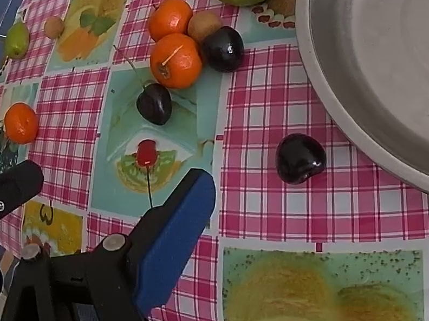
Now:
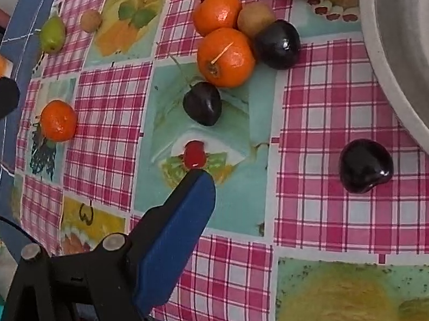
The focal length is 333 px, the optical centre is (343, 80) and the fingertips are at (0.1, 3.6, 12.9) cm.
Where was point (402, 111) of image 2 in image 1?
[331, 105]
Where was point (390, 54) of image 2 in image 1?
[322, 57]
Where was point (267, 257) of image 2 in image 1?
[213, 248]
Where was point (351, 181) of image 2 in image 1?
[287, 172]
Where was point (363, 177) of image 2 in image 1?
[297, 168]
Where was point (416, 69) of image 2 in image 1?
[348, 71]
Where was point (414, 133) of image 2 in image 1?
[341, 125]
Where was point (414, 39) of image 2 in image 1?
[346, 43]
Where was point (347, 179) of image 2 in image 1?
[283, 171]
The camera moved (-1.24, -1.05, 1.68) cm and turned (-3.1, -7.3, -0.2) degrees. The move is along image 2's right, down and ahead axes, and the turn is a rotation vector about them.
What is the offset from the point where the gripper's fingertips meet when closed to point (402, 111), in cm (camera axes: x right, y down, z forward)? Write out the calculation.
Same point in image 1: (331, 105)
Lens distortion: small
With the camera's turn undone = (331, 105) rotated by (3.1, 7.3, 0.2) degrees = (373, 87)
Disparity in x = 373 − 402 = -29 px
Pixels from centre = 373 − 343 = 30 px
Depth = (focal length × move right − pixels from centre × move ahead) ÷ disparity = (333 × (-1.24) − 30 × 1.68) ÷ (-29) = (-412.92 − 50.4) ÷ (-29) = -463.32 ÷ (-29) = 16.0 cm
Right of the camera = (x − centre x) × depth ÷ focal length = (402 − 343) × 16.0 ÷ 333 = 2.8 cm
Down from the camera = (y − centre y) × depth ÷ focal length = (111 − 80) × 16.0 ÷ 333 = 1.5 cm
From the fingertips = (right, down, depth) − fingertips = (2.8, 1.5, 16.0) − (0.1, 3.6, 12.9) = (2.7, -2.1, 3.1) cm
Between the fingers? no
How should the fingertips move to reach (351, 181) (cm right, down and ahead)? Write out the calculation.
Same point in image 1: (287, 172)
Lens distortion: small
With the camera's turn undone = (287, 172) rotated by (3.1, 7.3, 0.2) degrees = (330, 152)
Disparity in y = 152 − 181 = -29 px
Pixels from centre = 152 − 80 = 72 px
Depth = (focal length × move down − pixels from centre × move ahead) ÷ disparity = (333 × (-1.05) − 72 × 1.68) ÷ (-29) = (-349.65 − 120.96) ÷ (-29) = -470.61 ÷ (-29) = 16.2 cm
Right of the camera ≈ 0.4 cm
Down from the camera ≈ 5.1 cm
From the fingertips = (right, down, depth) − fingertips = (0.4, 5.1, 16.2) − (0.1, 3.6, 12.9) = (0.3, 1.5, 3.3) cm
Between the fingers? no
